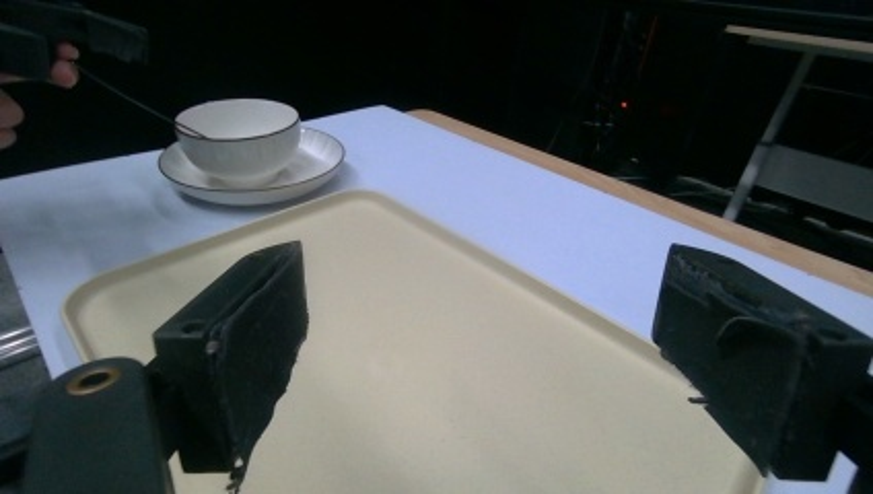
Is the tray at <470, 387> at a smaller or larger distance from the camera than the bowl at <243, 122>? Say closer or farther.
Closer

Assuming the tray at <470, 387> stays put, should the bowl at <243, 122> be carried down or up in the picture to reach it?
Down

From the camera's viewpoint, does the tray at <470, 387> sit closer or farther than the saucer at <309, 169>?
Closer

